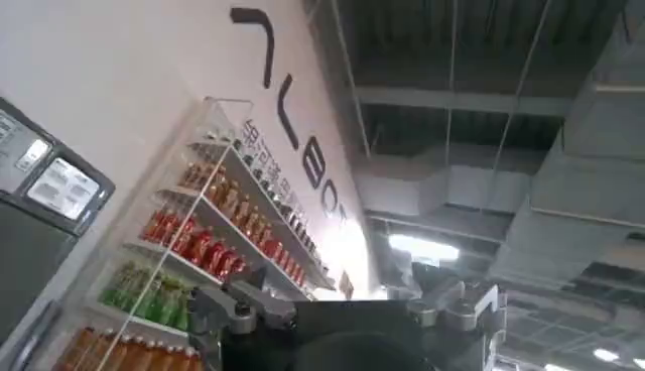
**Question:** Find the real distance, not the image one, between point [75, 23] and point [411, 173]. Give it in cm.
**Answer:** 414.3 centimeters

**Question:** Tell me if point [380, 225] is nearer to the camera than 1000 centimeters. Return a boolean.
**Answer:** true

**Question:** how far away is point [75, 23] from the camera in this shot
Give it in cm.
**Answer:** 135.9 centimeters

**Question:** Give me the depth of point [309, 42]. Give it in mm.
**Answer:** 3317 millimeters

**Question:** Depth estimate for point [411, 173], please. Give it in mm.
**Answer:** 4804 millimeters

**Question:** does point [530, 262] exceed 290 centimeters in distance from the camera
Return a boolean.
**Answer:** true

